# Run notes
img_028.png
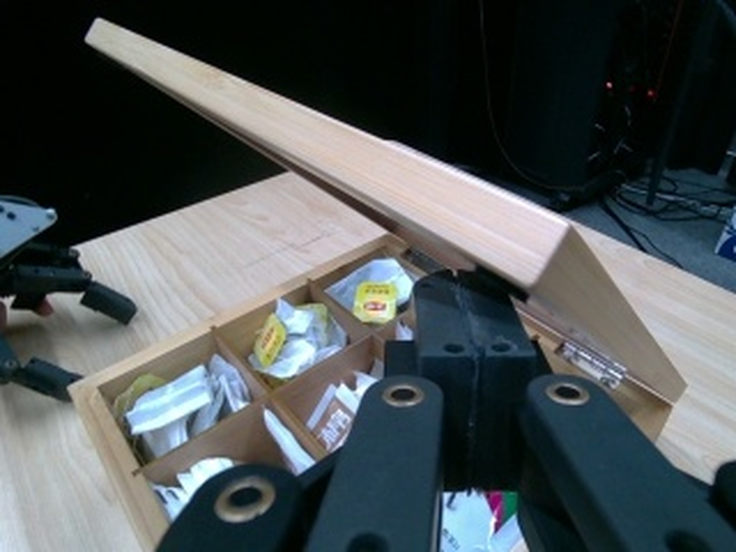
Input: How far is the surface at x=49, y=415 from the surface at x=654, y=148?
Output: ~2.3 m
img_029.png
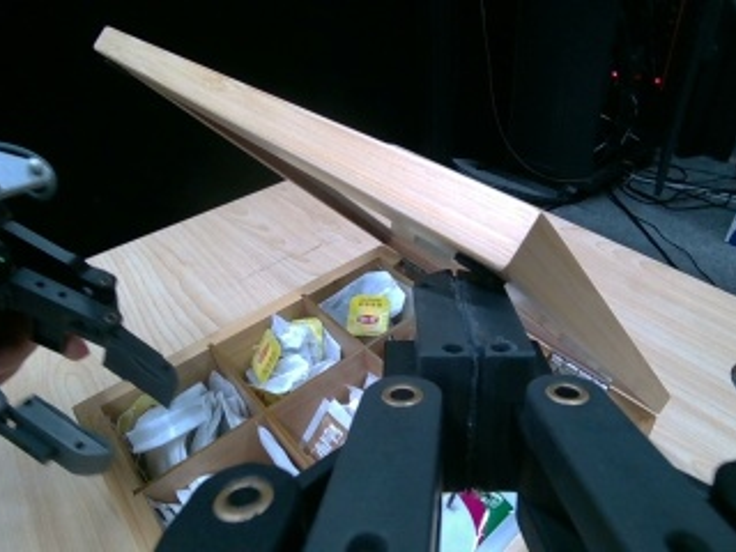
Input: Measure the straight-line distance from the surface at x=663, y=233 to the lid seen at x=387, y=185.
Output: ~1.8 m
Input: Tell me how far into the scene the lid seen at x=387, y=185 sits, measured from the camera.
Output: ~0.1 m
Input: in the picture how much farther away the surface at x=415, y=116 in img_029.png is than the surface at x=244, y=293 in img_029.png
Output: ~1.1 m
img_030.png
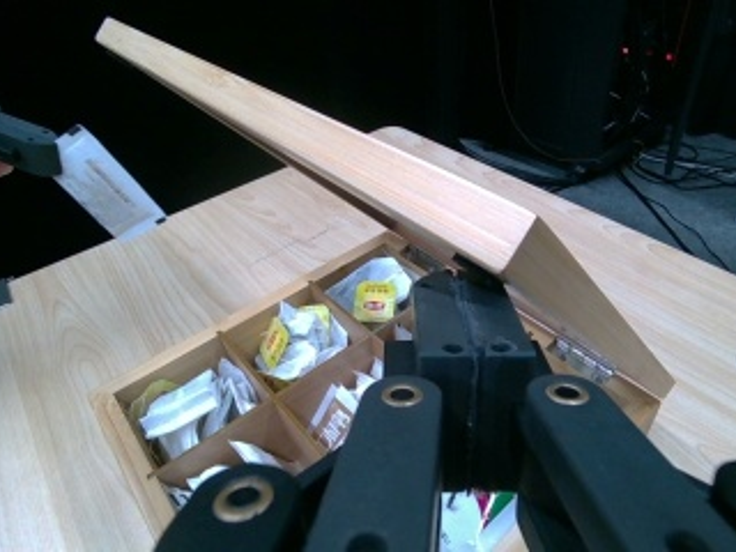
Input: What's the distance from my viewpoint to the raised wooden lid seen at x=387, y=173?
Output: ~0.1 m
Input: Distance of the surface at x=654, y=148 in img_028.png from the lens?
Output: ~2.0 m
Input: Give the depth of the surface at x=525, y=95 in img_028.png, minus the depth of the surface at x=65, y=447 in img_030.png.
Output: 1.3 m
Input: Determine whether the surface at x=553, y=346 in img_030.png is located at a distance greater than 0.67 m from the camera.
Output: no
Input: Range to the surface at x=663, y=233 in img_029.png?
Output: ~1.6 m
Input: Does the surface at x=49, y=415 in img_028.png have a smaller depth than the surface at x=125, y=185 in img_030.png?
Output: no
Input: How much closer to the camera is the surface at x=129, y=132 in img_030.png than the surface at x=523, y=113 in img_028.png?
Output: 0.7 m
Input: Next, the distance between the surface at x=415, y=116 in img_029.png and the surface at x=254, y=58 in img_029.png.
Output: ~0.6 m
